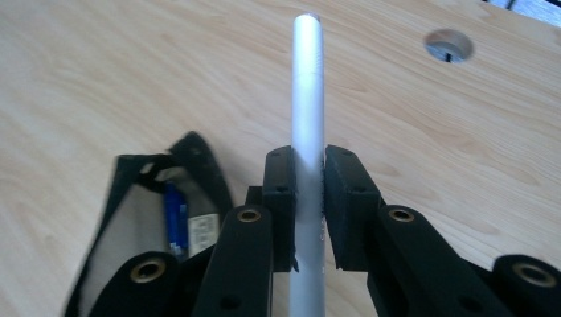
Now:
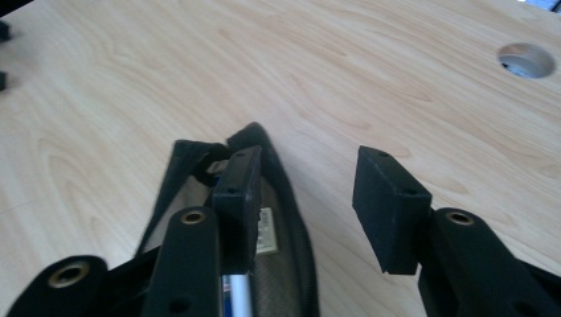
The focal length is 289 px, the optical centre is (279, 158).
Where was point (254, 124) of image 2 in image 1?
[192, 133]
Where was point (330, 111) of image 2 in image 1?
[272, 109]
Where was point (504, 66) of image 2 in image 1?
[430, 52]
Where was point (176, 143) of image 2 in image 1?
[119, 158]
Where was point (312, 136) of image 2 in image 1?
[257, 135]
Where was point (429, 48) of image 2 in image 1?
[363, 39]
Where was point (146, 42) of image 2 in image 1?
[88, 54]
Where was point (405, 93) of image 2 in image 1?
[342, 85]
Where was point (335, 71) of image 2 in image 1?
[276, 69]
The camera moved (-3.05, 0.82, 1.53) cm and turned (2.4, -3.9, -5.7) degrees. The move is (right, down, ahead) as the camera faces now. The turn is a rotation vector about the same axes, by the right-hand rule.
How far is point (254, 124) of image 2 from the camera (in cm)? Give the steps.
Match in image 1: (192, 133)
Lens distortion: small
Corrected for the turn = (192, 133) rotated by (-2.4, 3.9, 5.7) degrees = (216, 138)
Disparity in x = 216 - 254 = -38 px
Pixels from centre = 216 - 279 = -63 px
Depth = (focal length * move right - pixels from centre * move ahead) / disparity = (289 * (-3.05) - (-63) * 1.53) / (-38) = (-881.45 - (-96.39)) / (-38) = -785.06 / (-38) = 20.7 cm
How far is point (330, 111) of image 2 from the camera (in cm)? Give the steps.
Match in image 1: (272, 109)
Lens distortion: small
Corrected for the turn = (272, 109) rotated by (-2.4, 3.9, 5.7) degrees = (296, 122)
Disparity in x = 296 - 330 = -34 px
Pixels from centre = 296 - 279 = 17 px
Depth = (focal length * move right - pixels from centre * move ahead) / disparity = (289 * (-3.05) - 17 * 1.53) / (-34) = (-881.45 - 26.01) / (-34) = -907.46 / (-34) = 26.7 cm
